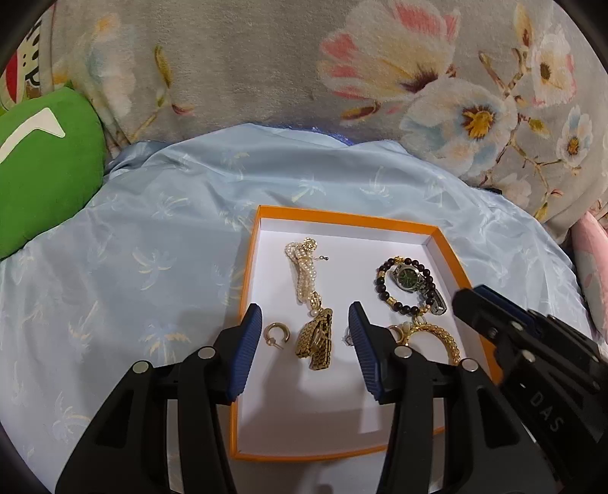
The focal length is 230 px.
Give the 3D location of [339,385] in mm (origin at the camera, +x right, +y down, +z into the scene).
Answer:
(25, 97, 142)

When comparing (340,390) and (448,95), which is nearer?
(340,390)

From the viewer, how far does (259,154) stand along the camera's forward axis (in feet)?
0.880

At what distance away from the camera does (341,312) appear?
0.610 feet

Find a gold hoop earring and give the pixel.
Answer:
[277, 335]

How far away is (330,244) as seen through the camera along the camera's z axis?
23.9cm

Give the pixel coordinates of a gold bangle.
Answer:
[436,335]

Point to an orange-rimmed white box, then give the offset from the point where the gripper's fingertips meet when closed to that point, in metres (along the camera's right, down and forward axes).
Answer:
[344, 217], offset (0.041, -0.064, 0.102)

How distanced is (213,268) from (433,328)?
20.5cm

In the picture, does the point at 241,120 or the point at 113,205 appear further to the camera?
the point at 241,120

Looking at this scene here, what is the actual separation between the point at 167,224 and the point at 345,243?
192 mm

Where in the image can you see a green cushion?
(41,171)

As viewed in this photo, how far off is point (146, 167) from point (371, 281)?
34.6 centimetres

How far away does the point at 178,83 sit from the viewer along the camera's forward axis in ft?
0.767

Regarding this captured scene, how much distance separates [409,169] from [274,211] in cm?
18.2

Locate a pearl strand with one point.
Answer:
(304, 267)

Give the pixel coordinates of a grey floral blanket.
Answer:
(304,68)

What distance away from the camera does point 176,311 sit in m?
0.159

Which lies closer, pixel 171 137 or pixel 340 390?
pixel 340 390

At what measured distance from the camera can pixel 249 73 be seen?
9.48 inches

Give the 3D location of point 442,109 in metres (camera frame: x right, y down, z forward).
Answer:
(0.206, -0.204, 0.258)

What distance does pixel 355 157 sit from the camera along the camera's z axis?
0.260 meters

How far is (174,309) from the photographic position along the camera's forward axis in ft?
0.526
